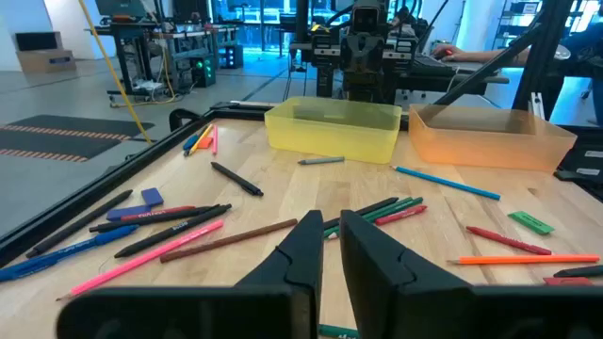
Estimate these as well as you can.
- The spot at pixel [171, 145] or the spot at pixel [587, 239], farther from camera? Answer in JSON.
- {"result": "spot at pixel [171, 145]"}
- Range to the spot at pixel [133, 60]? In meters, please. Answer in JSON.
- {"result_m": 4.24}
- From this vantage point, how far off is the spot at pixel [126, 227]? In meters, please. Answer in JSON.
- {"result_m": 0.36}
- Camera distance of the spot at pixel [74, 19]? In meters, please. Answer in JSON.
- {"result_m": 5.16}
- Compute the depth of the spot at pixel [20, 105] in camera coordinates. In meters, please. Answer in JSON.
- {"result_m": 3.86}
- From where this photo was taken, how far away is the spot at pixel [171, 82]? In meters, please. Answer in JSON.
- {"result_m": 4.45}
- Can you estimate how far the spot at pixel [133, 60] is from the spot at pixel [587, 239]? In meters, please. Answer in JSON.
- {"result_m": 5.02}
